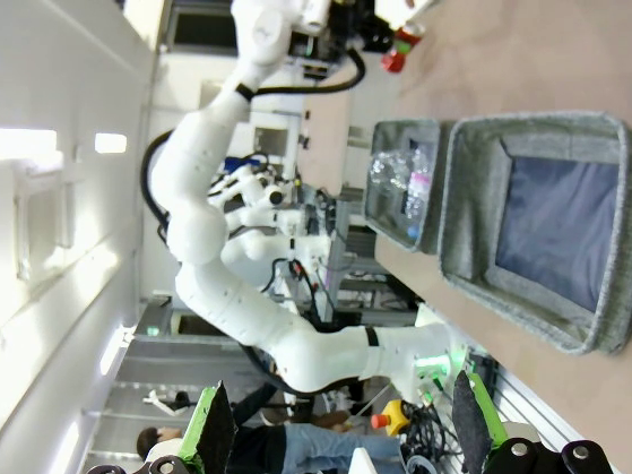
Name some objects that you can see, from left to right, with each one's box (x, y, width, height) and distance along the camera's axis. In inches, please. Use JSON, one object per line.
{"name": "gray fabric basket", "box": [363, 119, 90, 136], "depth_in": 33.1}
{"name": "clear plastic bottle", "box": [405, 148, 27, 92], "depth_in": 27.6}

